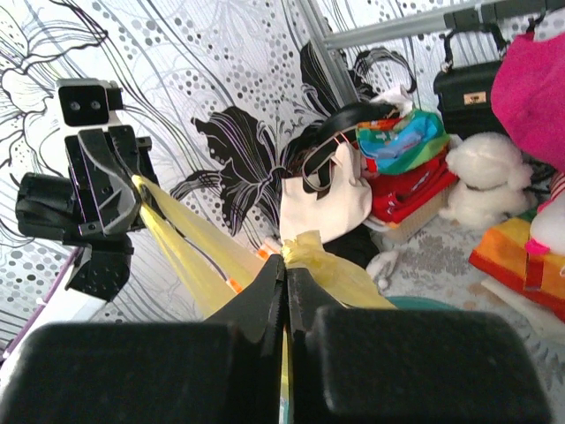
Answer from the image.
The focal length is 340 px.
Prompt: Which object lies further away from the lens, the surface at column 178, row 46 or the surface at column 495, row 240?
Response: the surface at column 178, row 46

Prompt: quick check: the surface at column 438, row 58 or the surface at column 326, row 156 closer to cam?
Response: the surface at column 438, row 58

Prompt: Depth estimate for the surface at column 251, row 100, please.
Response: 873 mm

